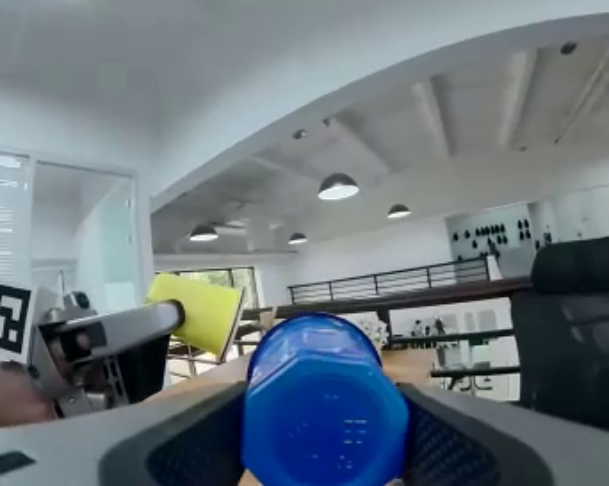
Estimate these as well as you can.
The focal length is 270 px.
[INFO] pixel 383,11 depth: 4.2 feet
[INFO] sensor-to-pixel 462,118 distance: 15.0 feet
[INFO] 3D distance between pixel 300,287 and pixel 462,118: 22.6 feet
